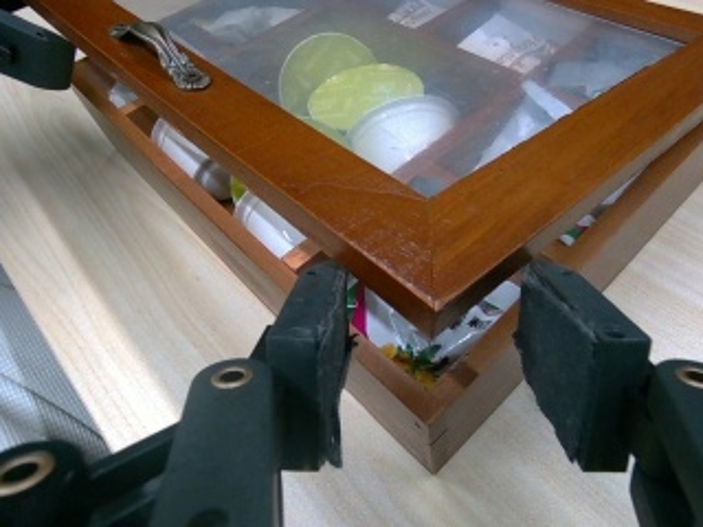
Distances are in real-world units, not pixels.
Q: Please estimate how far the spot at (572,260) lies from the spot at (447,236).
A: 1.8 inches
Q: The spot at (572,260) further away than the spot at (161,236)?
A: no
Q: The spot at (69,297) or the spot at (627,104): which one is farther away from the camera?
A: the spot at (69,297)
